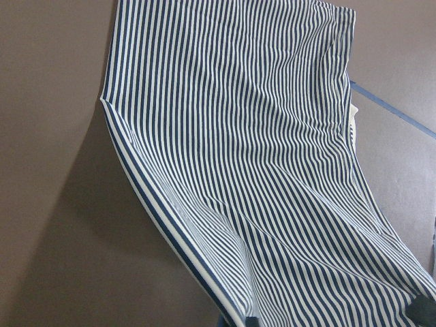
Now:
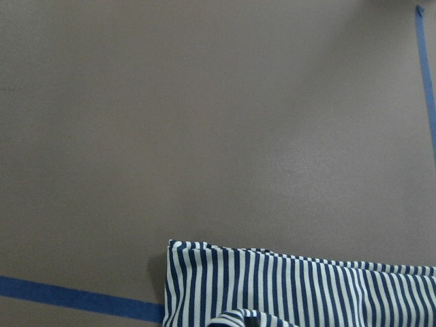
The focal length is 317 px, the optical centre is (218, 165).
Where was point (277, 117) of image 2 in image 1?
out of view
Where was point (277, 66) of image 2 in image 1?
out of view
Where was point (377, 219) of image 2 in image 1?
out of view
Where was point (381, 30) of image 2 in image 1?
out of view
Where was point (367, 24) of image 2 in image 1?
out of view
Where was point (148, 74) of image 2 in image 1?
out of view
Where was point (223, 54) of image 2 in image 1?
out of view
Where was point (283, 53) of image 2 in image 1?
out of view
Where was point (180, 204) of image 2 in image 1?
out of view
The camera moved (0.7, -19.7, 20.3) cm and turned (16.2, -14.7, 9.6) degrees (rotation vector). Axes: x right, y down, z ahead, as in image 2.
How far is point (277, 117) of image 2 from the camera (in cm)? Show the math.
Same point in image 1: out of view, so can't triangulate
Depth ~ 25.7 cm
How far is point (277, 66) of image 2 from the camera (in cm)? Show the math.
Same point in image 1: out of view, so can't triangulate
Depth ~ 27.8 cm
